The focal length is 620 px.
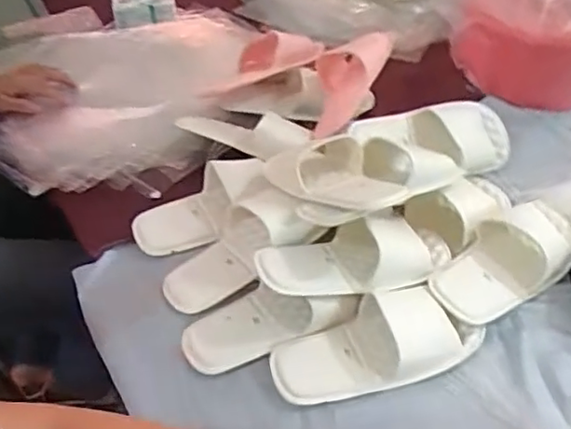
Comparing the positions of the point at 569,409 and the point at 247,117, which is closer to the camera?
the point at 569,409

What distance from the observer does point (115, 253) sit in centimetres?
77.4

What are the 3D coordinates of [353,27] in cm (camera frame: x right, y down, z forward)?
(12.8, -34.8, 118.3)

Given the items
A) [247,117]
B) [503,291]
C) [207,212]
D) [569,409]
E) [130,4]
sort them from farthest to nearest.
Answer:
1. [130,4]
2. [247,117]
3. [207,212]
4. [503,291]
5. [569,409]

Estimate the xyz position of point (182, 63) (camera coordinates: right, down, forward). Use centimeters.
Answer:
(-16.3, -23.6, 100.2)

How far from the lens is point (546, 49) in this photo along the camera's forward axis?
92.4 centimetres

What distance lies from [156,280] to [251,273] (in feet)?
0.380

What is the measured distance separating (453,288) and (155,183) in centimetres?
42.9

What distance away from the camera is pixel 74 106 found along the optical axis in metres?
0.974

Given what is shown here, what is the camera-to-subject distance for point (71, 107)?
38.15 inches

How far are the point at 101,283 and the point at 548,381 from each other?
510 millimetres

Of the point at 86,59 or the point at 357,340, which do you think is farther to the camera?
the point at 86,59

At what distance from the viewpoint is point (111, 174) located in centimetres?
85.8

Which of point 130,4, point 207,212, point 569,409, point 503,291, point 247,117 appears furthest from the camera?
point 130,4

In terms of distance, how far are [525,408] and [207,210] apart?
44.0 centimetres

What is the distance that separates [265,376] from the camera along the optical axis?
630 mm

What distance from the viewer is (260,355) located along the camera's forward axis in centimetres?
64.2

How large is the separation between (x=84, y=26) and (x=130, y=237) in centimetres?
56.0

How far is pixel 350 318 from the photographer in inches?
25.77

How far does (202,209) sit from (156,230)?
6.4 centimetres

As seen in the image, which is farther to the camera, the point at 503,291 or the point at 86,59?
the point at 86,59

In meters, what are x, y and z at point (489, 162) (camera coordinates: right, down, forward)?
(0.283, -0.071, 0.859)

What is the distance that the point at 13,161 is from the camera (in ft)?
2.868
